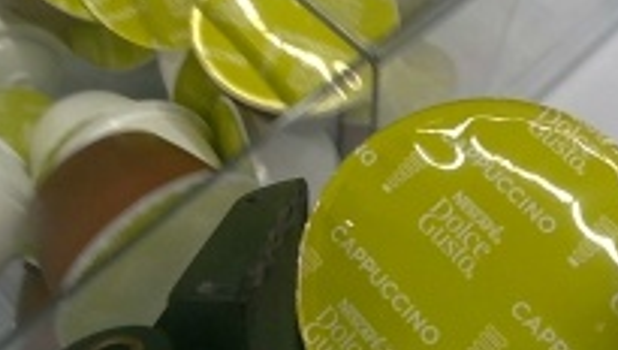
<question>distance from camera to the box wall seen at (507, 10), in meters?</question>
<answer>0.167</answer>
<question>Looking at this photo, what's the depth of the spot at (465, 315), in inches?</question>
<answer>3.2</answer>
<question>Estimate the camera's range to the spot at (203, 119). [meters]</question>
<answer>0.201</answer>
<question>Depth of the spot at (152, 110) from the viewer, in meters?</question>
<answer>0.189</answer>
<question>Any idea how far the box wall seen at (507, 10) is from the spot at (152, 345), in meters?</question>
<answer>0.133</answer>
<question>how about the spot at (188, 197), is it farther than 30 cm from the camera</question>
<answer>no</answer>
